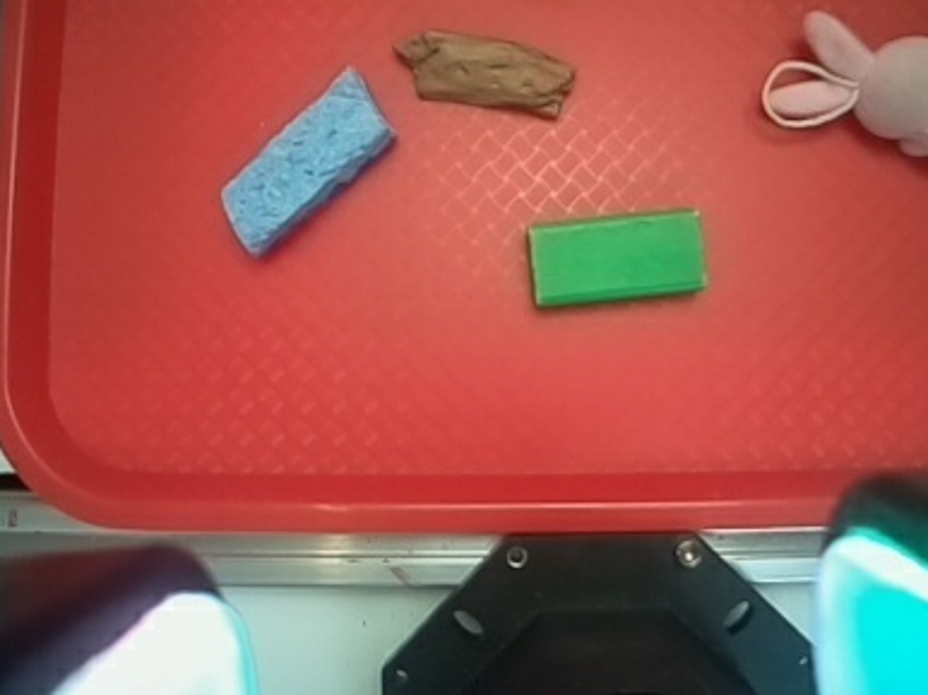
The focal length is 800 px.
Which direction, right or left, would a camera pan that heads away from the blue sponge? Right
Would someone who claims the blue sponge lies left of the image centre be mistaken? No
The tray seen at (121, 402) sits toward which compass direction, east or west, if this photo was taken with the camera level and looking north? West
